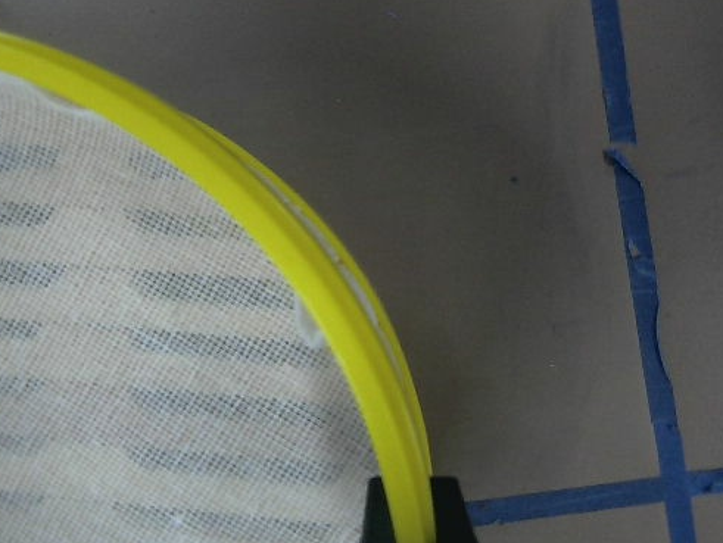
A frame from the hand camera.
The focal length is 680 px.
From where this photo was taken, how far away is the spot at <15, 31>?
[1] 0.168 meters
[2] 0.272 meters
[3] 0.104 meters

2

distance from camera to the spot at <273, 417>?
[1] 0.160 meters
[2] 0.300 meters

1

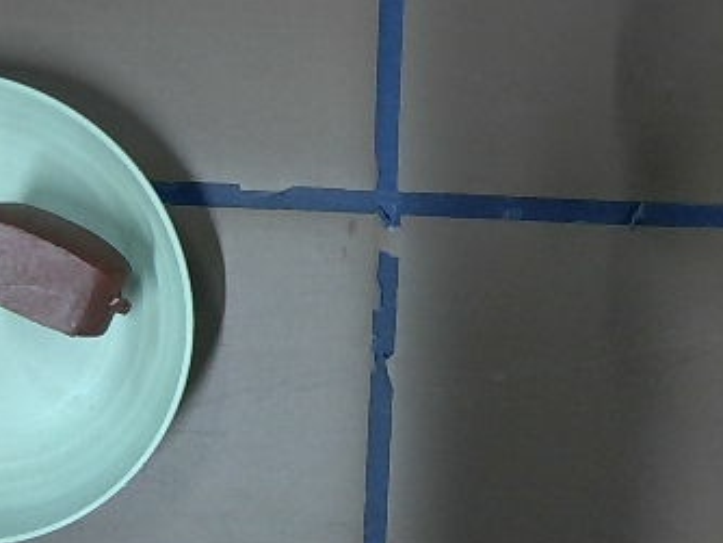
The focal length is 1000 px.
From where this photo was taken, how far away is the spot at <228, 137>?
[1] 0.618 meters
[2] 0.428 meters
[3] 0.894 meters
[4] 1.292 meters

2

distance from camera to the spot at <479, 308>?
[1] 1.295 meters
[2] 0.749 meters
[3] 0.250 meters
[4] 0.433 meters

4

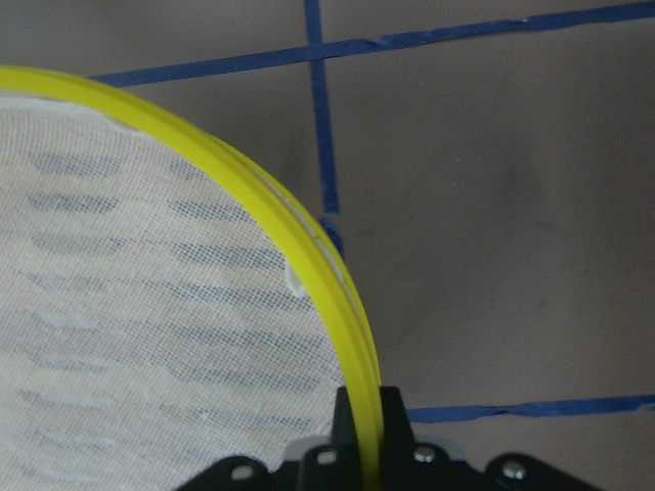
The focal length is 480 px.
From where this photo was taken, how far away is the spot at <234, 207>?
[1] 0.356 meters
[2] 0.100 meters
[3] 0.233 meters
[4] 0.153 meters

4

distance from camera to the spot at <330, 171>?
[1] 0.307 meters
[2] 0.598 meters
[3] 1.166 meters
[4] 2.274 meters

1

